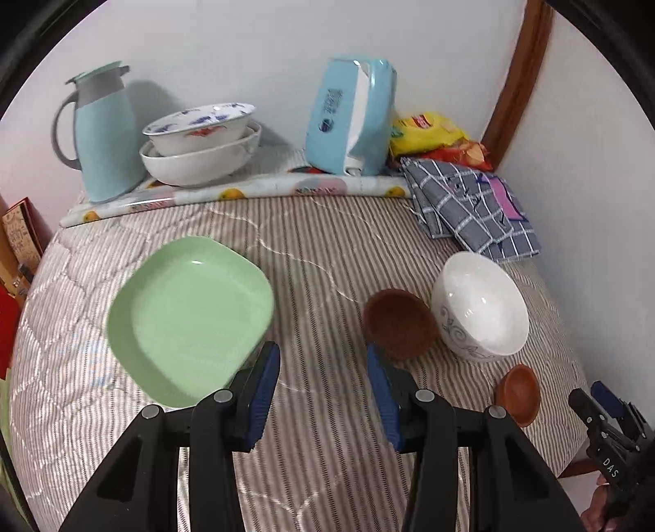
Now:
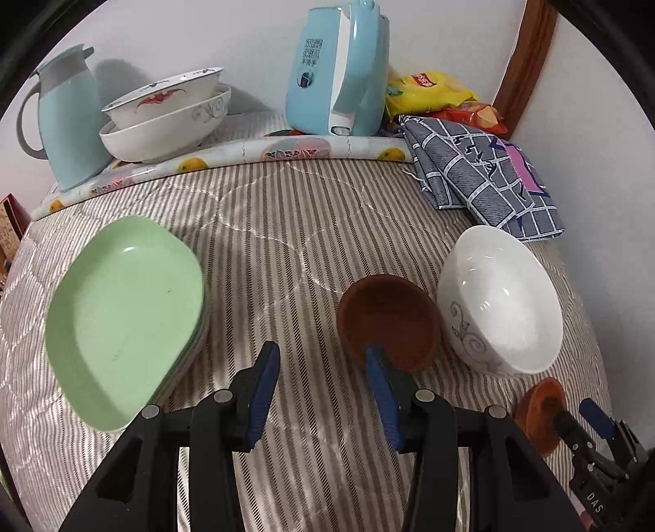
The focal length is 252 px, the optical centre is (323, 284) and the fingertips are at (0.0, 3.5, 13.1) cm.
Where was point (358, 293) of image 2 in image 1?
[374, 303]
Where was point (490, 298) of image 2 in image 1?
[471, 305]
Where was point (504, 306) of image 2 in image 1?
[483, 311]
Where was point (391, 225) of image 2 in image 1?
[395, 251]
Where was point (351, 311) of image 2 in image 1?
[371, 318]
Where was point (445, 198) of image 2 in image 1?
[437, 229]
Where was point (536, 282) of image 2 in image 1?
[508, 292]
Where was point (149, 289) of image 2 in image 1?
[213, 297]
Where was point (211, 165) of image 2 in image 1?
[247, 195]
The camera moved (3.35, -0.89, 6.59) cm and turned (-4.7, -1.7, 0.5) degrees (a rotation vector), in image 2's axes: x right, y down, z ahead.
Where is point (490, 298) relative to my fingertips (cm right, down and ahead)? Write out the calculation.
Match in image 1: (471, 305)
Lens distortion: too large to triangulate
Depth ≈ 18.4 cm
Right of the camera ≈ 14.5 cm
Down from the camera ≈ 1.2 cm
From the fingertips = (right, down, depth) - fingertips = (14.5, 1.2, 18.4) - (0.0, 3.5, 13.1) = (14.5, -2.3, 5.3) cm
If I closed now, would that point be between the fingertips? no
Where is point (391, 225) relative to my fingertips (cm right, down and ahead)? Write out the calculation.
Match in image 1: (395, 251)
Lens distortion: small
Without the rotation = (395, 251) rotated by (4.7, 1.7, -0.5) degrees = (404, 229)
Shift in x = 404 - 391 = 13 px
Pixels from centre = 404 - 323 = 81 px
Depth = (focal length * move right - pixels from centre * move ahead) / shift = (252 * 3.35 - 81 * 6.59) / 13 = (844.2 - 533.79) / 13 = 310.41 / 13 = 23.9 cm
Right of the camera ≈ 6.8 cm
Down from the camera ≈ -5.8 cm
From the fingertips = (right, down, depth) - fingertips = (6.8, -5.8, 23.9) - (0.0, 3.5, 13.1) = (6.8, -9.3, 10.8) cm
If I closed now, would that point be between the fingertips? no
